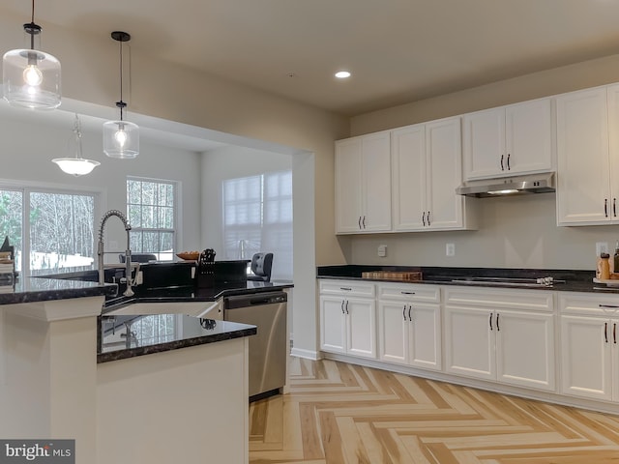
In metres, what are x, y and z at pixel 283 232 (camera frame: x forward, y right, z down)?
(6.52, -0.35, 0.01)

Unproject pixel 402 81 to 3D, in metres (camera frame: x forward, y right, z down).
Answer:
(4.30, 0.85, -1.36)

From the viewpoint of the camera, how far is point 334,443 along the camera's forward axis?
9.42 feet

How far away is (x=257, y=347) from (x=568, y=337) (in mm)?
2228

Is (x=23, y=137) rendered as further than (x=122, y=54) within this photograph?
Yes

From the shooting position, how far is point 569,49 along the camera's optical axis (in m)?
3.62

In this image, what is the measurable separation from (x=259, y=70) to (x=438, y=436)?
3.06m

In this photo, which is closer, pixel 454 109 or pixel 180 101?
pixel 180 101

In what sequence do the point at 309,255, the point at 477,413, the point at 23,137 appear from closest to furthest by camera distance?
the point at 477,413 < the point at 309,255 < the point at 23,137

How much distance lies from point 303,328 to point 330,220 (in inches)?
46.7

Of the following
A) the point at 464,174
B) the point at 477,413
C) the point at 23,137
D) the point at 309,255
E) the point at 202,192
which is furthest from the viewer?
the point at 202,192

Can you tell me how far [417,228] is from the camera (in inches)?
179

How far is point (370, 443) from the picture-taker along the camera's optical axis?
9.41ft

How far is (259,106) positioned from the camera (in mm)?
4453

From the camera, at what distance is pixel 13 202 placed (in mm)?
5898

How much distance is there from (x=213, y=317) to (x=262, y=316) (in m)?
0.50

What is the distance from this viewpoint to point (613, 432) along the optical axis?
2.97 m

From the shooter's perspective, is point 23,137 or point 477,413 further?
point 23,137

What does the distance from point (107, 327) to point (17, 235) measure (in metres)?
5.10

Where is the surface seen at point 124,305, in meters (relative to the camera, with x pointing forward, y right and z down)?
(2.92, -1.14, 0.45)

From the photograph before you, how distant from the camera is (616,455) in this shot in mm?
2656

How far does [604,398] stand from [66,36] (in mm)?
4349

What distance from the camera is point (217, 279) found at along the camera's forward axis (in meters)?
4.10
